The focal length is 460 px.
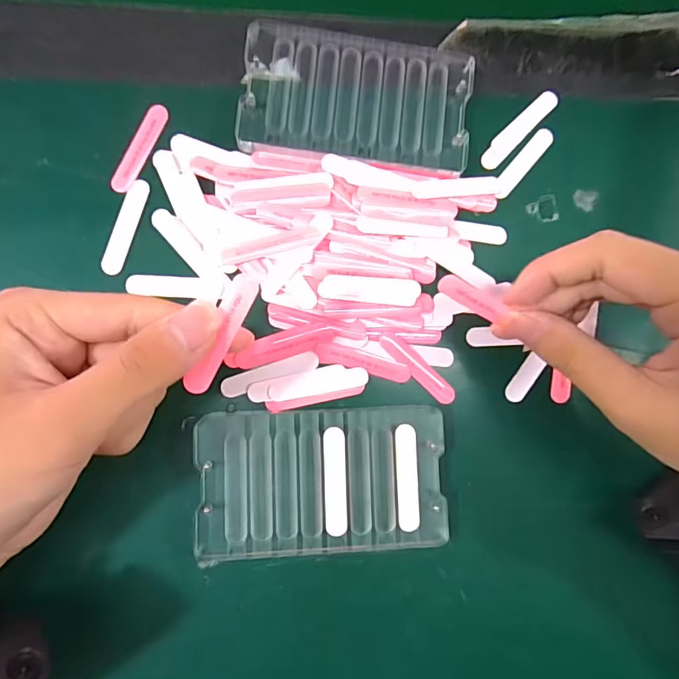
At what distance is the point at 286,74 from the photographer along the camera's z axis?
24.8 cm

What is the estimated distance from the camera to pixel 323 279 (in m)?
0.238

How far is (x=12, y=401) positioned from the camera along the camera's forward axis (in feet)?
0.499

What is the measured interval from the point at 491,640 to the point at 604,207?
242 millimetres

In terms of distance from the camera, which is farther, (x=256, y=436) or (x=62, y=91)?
(x=62, y=91)

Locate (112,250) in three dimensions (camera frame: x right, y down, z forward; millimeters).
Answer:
(-116, -45, 236)

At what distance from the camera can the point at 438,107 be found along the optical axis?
25.0 centimetres

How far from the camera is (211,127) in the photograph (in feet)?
0.802

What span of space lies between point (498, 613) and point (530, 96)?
0.285 metres

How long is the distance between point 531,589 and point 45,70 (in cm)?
37.8

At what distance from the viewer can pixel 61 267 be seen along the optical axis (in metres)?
0.230

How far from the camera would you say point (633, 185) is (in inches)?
10.65

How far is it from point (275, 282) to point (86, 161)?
118 millimetres

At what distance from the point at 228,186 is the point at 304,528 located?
0.176 metres

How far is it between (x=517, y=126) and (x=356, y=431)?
7.70 inches

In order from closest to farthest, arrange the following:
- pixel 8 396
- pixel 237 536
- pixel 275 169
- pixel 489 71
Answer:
pixel 8 396 < pixel 237 536 < pixel 275 169 < pixel 489 71

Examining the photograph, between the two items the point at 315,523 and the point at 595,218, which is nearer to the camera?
the point at 315,523

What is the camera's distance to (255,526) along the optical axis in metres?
0.220

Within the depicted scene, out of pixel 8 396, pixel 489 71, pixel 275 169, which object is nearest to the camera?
pixel 8 396

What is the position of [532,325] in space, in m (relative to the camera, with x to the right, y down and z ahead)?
(0.083, -0.006, 0.198)

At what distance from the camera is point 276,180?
24.0cm

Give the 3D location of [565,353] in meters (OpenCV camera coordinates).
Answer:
(0.094, 0.006, 0.192)

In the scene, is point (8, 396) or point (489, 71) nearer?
point (8, 396)
